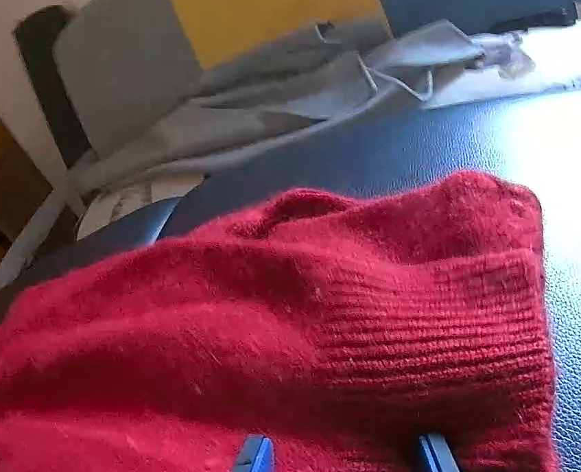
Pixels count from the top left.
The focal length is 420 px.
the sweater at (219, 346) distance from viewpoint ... 15.2 centimeters
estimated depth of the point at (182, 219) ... 35.8 centimeters
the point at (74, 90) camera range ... 92.6 centimeters
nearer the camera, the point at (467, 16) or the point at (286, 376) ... the point at (286, 376)
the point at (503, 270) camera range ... 12.9 centimeters
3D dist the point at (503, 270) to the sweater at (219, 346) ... 10.5 centimeters
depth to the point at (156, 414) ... 15.6 centimeters
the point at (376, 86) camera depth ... 56.4 centimeters
